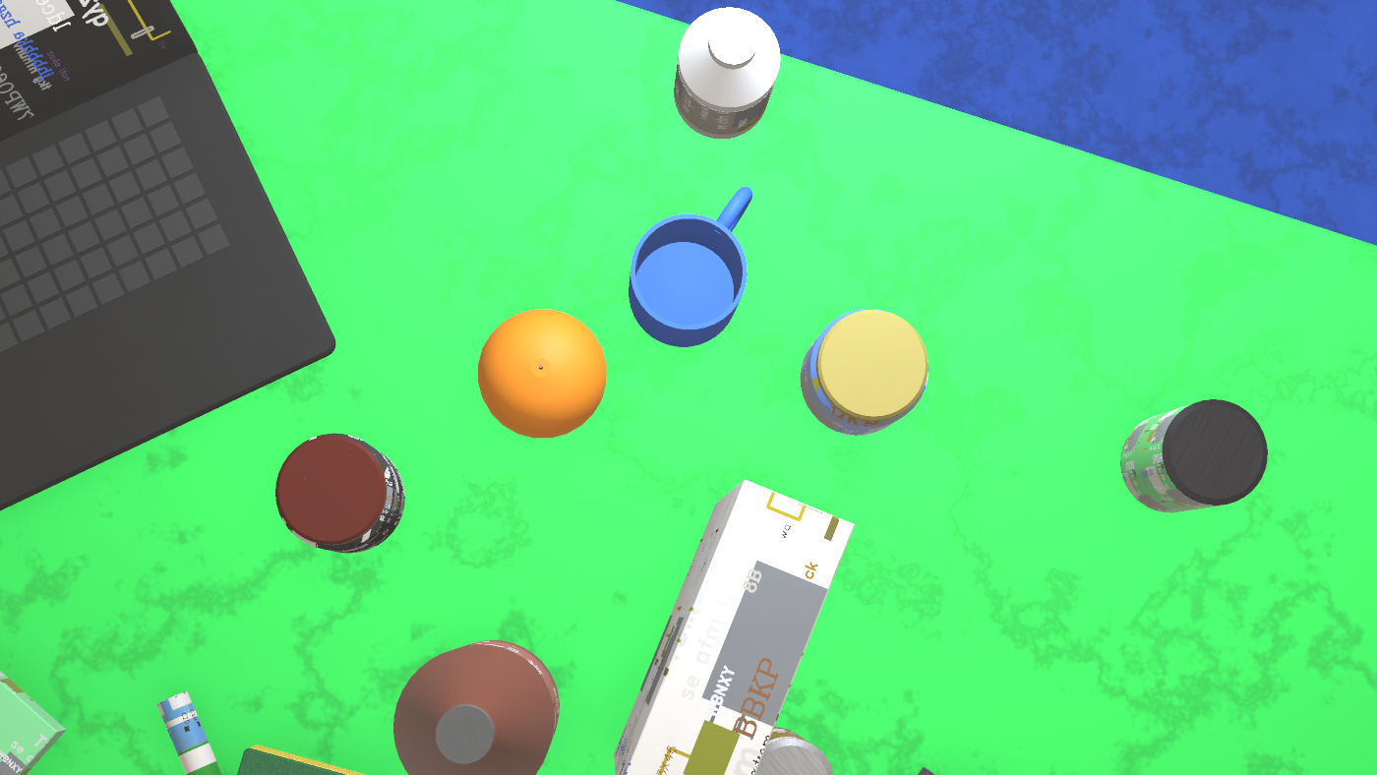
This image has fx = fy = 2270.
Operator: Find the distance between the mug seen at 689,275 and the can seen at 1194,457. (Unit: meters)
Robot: around 0.35 metres
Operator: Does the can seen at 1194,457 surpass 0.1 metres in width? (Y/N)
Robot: N
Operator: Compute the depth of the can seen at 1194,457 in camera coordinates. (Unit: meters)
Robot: around 1.40 metres
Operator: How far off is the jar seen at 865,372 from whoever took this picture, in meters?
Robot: around 1.42 metres
